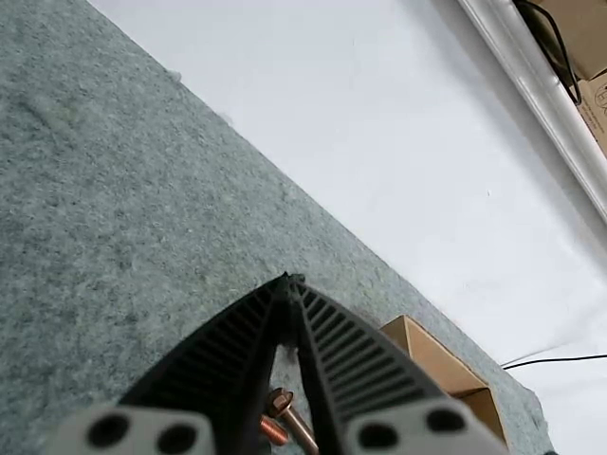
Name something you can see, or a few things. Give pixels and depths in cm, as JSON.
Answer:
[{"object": "bolt", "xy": [277, 407], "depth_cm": 25.6}]

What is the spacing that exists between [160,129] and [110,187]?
0.095 meters

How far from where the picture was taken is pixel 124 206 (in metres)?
0.271

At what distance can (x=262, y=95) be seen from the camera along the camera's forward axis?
1.396 feet

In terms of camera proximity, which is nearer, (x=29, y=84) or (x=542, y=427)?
(x=29, y=84)

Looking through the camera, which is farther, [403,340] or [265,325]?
[403,340]

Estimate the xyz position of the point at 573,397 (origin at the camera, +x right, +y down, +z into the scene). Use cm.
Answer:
(46.8, 29.6, 74.0)

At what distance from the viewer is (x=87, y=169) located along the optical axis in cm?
26.6

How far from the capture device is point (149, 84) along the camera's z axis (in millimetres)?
373

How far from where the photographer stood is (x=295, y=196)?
1.523 feet

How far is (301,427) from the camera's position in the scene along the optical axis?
0.866 ft

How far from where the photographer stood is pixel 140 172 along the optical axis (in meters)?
0.300

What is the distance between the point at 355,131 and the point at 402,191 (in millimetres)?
96

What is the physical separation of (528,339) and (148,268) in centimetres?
60.2

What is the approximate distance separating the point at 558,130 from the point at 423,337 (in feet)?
0.799

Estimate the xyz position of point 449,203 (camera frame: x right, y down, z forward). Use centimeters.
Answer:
(17.1, -2.7, 50.2)

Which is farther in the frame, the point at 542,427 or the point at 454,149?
the point at 542,427

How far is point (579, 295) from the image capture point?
59.1cm
